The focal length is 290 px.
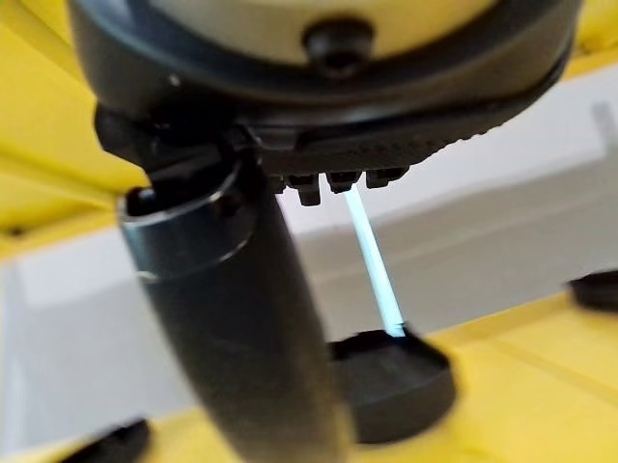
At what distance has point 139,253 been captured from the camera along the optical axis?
5.6 centimetres

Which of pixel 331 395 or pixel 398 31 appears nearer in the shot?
pixel 398 31

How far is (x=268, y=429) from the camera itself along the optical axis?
72 mm

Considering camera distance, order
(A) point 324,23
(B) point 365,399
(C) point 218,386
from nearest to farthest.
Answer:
(A) point 324,23
(C) point 218,386
(B) point 365,399

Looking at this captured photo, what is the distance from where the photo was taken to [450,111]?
5.7cm

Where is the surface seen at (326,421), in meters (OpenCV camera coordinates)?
(0.005, 0.046, 0.075)

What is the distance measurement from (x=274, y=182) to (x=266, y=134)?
3.4 centimetres

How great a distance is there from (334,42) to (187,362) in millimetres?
67

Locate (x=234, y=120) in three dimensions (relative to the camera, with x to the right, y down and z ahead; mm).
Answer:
(-14, -23, 55)

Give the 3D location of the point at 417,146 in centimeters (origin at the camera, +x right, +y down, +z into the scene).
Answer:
(2.4, -2.1, 6.5)

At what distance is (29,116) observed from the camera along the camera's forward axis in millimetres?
193

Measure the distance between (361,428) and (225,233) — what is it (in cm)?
29.0

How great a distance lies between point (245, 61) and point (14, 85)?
8.56 inches

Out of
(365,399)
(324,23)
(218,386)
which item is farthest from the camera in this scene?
(365,399)

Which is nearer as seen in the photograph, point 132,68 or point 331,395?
point 132,68

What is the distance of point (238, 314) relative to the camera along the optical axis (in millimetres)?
60

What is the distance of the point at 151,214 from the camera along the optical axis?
0.186ft

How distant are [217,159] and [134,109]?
16mm

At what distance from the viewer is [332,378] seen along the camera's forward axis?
76 mm

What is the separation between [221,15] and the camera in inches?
1.80

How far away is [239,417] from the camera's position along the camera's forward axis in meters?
0.07
